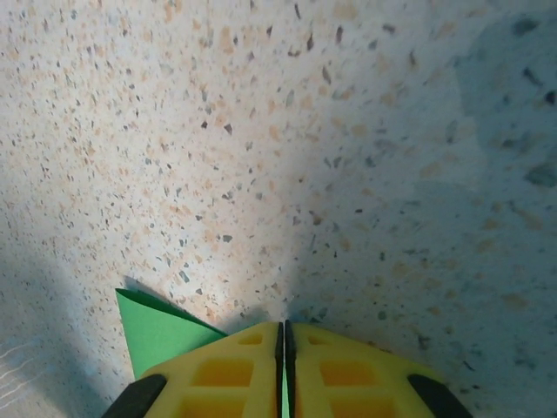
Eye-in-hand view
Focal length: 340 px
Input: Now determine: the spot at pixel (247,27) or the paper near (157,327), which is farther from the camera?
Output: the paper near (157,327)
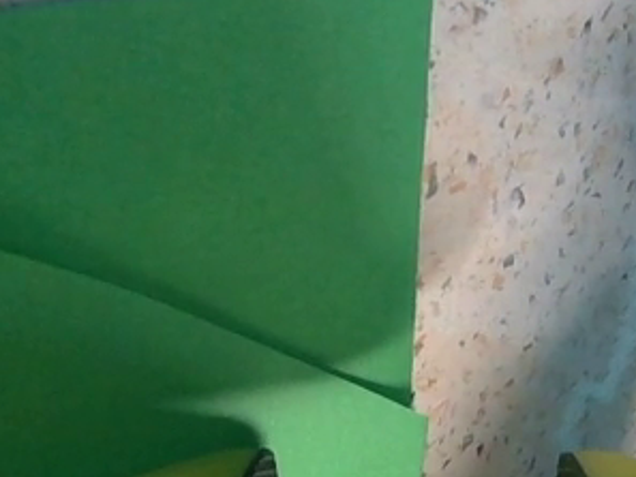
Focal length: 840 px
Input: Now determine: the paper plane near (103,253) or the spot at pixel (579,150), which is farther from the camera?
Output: the spot at pixel (579,150)
